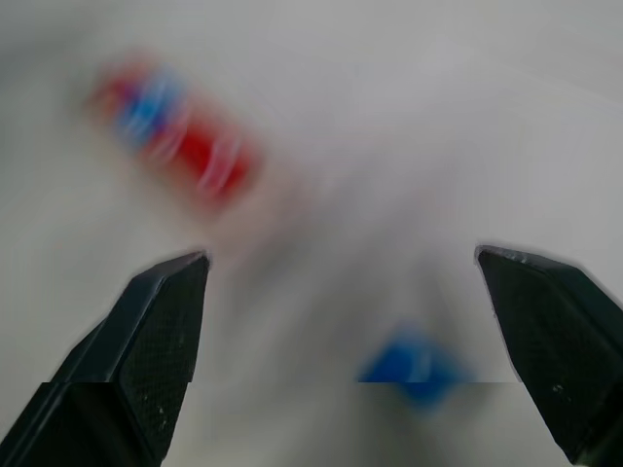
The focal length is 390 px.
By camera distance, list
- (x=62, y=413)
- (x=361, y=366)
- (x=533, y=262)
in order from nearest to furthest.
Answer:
(x=62, y=413) → (x=533, y=262) → (x=361, y=366)

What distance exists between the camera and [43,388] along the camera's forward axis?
0.186 ft

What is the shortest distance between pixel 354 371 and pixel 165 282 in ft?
0.237

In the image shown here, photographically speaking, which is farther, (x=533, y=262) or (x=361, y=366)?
(x=361, y=366)

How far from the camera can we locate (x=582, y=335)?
0.208 ft

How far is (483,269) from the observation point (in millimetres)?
100

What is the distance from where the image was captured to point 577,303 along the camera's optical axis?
6.5cm

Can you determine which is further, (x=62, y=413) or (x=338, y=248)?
(x=338, y=248)

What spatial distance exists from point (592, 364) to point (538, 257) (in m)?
0.026

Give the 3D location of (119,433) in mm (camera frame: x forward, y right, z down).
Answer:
(61, -30, 32)

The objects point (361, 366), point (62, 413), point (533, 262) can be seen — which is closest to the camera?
point (62, 413)

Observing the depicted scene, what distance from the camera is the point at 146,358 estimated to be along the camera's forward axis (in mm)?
65

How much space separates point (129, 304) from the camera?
0.069 metres

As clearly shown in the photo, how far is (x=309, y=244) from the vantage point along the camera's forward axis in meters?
0.152

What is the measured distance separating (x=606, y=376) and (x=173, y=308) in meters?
0.074

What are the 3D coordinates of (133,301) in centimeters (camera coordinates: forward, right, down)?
(7.0, -3.2, 1.2)

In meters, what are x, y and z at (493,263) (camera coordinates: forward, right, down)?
(0.095, 0.046, 0.007)

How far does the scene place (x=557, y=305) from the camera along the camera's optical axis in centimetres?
6.9

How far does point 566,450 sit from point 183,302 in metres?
0.077

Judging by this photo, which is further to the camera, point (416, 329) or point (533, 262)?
point (416, 329)

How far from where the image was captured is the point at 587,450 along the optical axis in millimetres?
64

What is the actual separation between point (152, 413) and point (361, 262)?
0.094 metres
